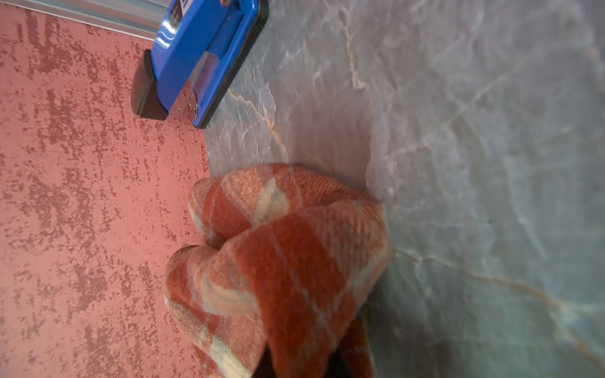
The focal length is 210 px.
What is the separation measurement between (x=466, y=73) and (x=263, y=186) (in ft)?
0.341

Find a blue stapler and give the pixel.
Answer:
(202, 55)

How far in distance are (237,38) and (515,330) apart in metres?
0.185

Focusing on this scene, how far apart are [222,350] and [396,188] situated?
0.518 ft

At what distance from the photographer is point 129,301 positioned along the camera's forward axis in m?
0.209

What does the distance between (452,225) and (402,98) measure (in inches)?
1.78

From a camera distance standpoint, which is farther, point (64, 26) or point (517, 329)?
point (64, 26)

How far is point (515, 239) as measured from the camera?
2.38 inches

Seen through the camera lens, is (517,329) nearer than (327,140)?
Yes

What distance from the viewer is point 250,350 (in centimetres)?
13.2

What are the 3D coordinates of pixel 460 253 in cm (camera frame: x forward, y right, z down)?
(7.1, 5.4, 2.2)

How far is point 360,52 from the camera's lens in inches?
3.50

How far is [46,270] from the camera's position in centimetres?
17.7

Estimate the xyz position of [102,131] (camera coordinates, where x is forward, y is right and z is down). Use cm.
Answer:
(20.7, -19.2, -4.7)

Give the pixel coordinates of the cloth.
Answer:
[295,261]

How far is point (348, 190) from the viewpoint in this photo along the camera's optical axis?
0.097 metres

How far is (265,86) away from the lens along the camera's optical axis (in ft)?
0.463

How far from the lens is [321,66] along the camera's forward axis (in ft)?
0.342

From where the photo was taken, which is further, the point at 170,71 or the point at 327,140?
the point at 170,71
